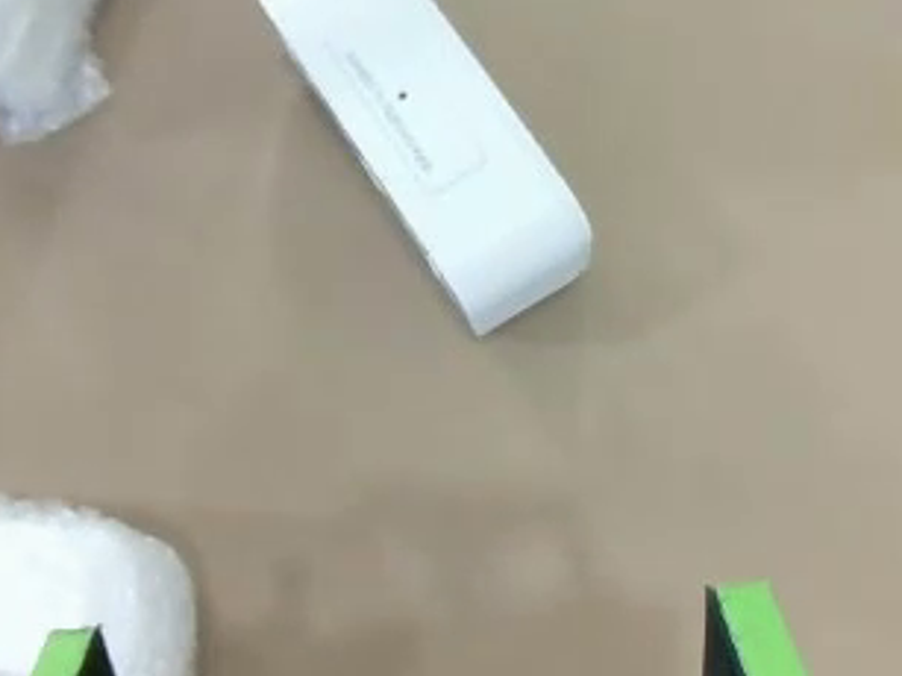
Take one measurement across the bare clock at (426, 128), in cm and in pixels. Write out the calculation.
True size ≈ 4.9 cm
Opposite edges: (366, 169), (496, 83)
Size in the image = √((496 - 366)² + (169 - 83)²) = 156 px
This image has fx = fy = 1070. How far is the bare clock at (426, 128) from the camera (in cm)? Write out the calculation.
Distance from the camera = focal length · true size / size in the image = 1070 · 4.9 / 156 = 33.6 cm
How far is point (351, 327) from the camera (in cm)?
39.1
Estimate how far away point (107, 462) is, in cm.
39.1
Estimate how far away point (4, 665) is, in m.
0.296
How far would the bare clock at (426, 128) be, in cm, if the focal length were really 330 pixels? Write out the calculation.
Distance from the camera = focal length · true size / size in the image = 330 · 4.9 / 156 = 10.4 cm
